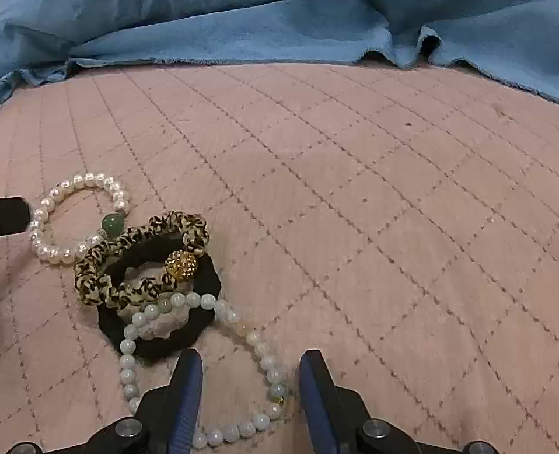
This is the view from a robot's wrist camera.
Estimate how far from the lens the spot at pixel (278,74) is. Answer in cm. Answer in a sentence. The spot at pixel (278,74) appears at a camera distance of 28.2 cm.
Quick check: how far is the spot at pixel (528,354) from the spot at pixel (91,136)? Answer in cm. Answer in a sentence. The spot at pixel (528,354) and the spot at pixel (91,136) sit about 30.8 cm from each other.
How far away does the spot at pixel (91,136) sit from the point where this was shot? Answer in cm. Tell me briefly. The spot at pixel (91,136) sits 25.0 cm from the camera.
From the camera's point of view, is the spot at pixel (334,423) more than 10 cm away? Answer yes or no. No
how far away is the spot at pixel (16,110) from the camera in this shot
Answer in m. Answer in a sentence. From the viewpoint of this photo, the spot at pixel (16,110) is 0.341 m away.
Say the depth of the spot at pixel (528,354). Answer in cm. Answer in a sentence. The spot at pixel (528,354) lies at roughly 11.0 cm from the camera.
